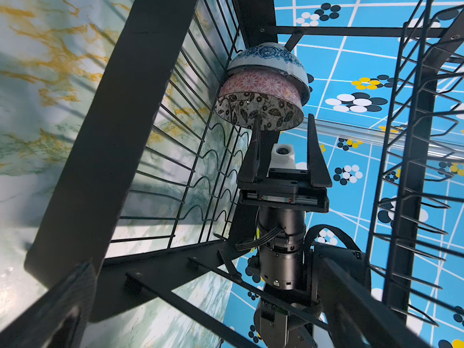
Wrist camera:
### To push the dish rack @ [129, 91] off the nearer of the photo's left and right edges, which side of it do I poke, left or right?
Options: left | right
right

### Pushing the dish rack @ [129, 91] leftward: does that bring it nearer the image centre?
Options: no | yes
no

